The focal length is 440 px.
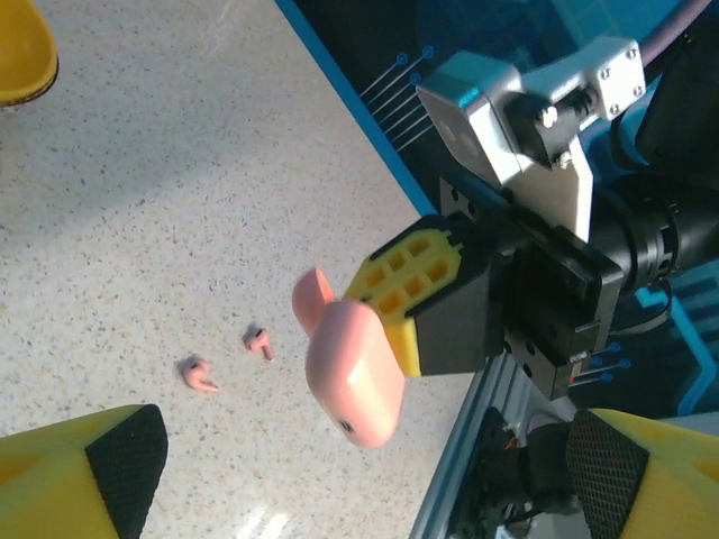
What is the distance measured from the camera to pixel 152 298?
358mm

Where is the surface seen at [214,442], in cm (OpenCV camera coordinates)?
(-11.6, 13.9, 34.8)

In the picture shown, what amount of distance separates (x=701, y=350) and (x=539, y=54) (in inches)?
20.26

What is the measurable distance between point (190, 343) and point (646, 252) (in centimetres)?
32.8

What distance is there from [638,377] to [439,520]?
0.48 meters

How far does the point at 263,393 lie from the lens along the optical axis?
1.294ft

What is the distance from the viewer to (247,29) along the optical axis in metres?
0.58

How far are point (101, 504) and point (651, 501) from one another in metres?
0.09

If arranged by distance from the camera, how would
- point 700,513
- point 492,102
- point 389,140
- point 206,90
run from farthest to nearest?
point 389,140 > point 206,90 > point 492,102 > point 700,513

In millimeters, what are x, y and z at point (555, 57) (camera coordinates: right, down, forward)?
(264, -284, 583)

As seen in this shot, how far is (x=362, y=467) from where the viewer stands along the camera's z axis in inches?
17.28

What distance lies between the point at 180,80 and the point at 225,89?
0.183 feet

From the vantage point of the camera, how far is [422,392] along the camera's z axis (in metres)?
0.55

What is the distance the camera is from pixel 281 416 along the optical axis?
399 millimetres

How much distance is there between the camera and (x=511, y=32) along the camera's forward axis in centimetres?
59.2

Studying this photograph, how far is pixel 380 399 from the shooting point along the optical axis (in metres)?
0.15

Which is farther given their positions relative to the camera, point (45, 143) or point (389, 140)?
point (389, 140)

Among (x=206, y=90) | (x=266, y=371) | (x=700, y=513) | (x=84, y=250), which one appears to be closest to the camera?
(x=700, y=513)

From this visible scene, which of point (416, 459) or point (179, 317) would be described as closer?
point (179, 317)

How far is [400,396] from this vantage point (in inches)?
6.64

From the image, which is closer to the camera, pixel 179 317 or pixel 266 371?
pixel 179 317

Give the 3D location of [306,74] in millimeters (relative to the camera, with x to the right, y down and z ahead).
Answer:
(-78, -284, 637)

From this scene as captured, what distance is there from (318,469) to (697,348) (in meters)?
0.63
